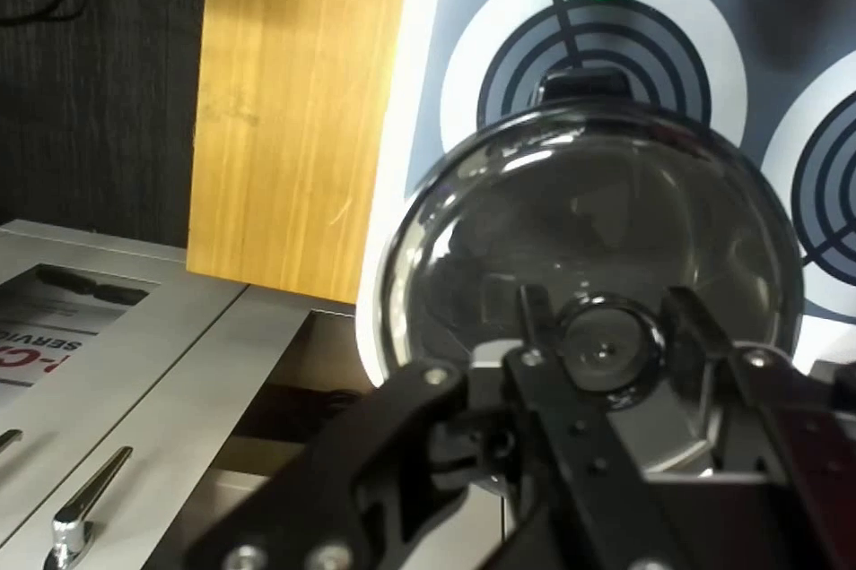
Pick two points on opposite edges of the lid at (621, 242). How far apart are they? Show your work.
Actual size ≈ 11.8 cm
Edges: (403, 219), (799, 262)
Apparent size = √((799 − 403)² + (262 − 219)²) = 398 px
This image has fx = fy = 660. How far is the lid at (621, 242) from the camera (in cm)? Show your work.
Distance = focal length × actual size ÷ apparent size = 660 × 11.8 ÷ 398 = 19.6 cm
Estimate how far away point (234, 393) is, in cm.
78.4
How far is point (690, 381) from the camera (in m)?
0.15
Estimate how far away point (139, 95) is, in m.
1.07
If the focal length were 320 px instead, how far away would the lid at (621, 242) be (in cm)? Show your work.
Distance = focal length × actual size ÷ apparent size = 320 × 11.8 ÷ 398 = 9.5 cm
